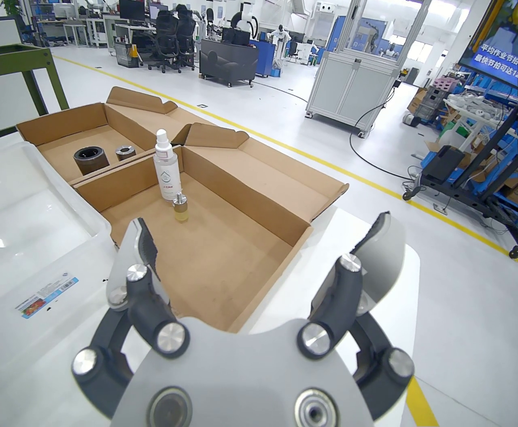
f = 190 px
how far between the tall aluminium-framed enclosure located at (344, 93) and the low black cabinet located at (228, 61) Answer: 1.95 meters
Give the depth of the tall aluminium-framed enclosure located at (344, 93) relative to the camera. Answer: 2.51 meters
